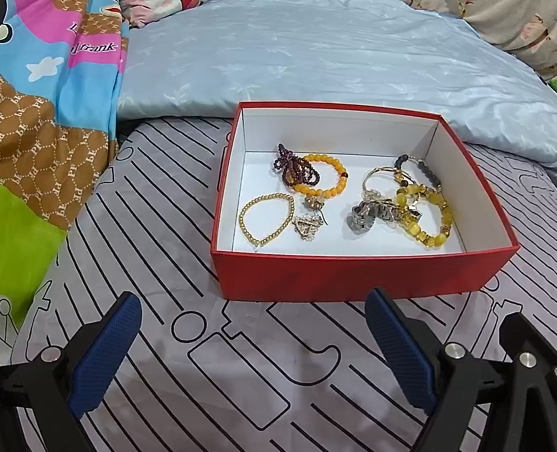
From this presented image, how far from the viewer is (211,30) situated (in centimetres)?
52.6

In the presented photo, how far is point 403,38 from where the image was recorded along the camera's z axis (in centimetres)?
58.3

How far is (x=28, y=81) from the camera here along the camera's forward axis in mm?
263

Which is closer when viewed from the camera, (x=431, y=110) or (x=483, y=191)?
(x=483, y=191)

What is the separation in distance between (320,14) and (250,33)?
30.0 centimetres

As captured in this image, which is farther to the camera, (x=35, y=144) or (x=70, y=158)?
(x=70, y=158)

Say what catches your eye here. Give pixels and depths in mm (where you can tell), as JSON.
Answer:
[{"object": "purple bead bracelet", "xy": [296, 172]}, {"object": "gold bead bracelet", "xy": [267, 219]}, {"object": "yellow bead bracelet", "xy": [427, 212]}, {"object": "red box", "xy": [346, 274], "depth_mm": 182}, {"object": "folded light blue quilt", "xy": [322, 54], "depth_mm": 446}, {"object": "orange bead bracelet", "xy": [327, 179]}]

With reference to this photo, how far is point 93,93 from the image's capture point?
329 mm

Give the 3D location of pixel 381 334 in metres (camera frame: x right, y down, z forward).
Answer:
(0.040, 0.041, 0.102)

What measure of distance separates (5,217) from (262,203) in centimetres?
28.0

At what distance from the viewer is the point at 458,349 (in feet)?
0.235

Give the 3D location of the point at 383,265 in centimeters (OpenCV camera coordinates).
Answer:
(6.5, 2.5, 17.3)

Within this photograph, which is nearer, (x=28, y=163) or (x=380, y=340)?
(x=380, y=340)

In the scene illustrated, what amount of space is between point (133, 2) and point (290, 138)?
69.6 cm

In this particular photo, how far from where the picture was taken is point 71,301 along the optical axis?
0.200 meters

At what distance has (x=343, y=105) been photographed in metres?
0.285

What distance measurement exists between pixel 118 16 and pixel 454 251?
2.445ft

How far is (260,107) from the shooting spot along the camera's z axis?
286 mm
